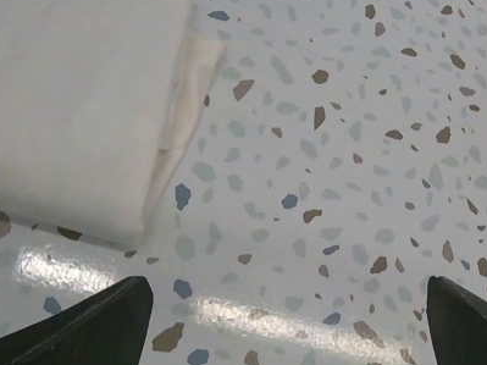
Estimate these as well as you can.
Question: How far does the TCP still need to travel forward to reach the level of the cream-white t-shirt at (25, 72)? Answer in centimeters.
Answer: 21.0

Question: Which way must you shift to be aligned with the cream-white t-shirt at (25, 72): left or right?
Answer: left

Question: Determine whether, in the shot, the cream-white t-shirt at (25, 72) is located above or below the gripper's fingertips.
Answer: above

